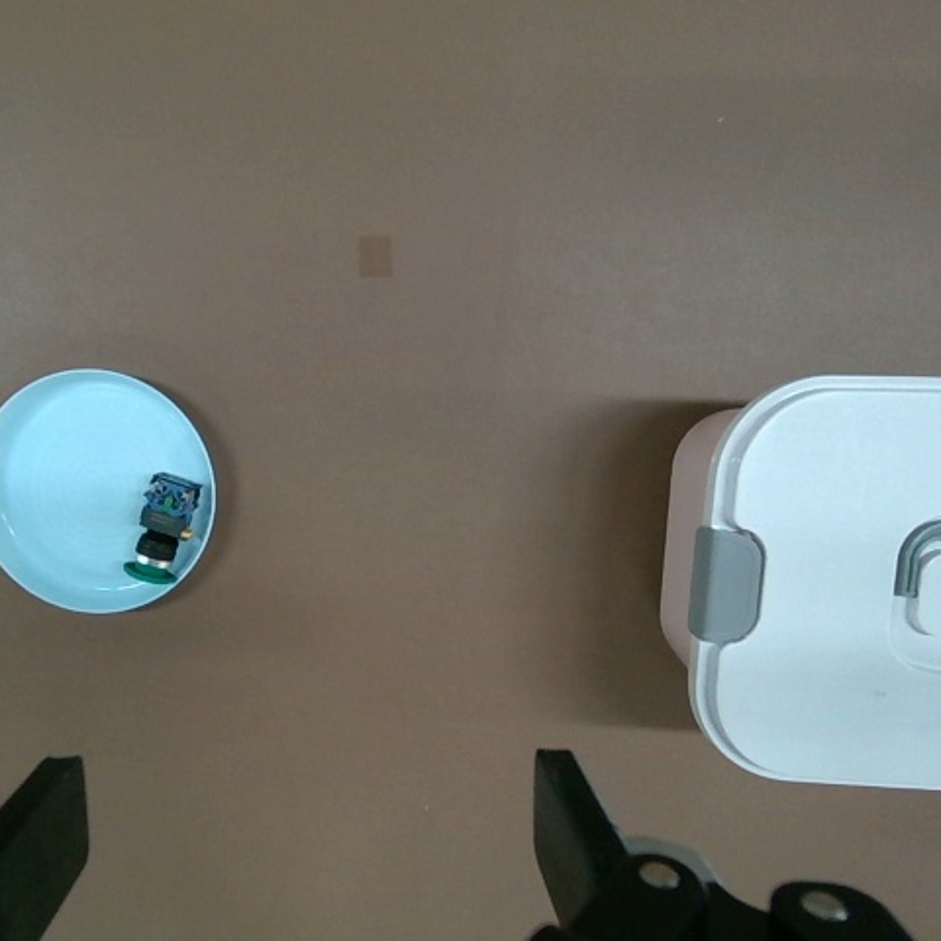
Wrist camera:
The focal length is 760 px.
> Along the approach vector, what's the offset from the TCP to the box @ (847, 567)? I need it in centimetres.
26.3 centimetres.
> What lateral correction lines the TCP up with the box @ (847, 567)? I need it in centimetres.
Right: 28.5 centimetres.
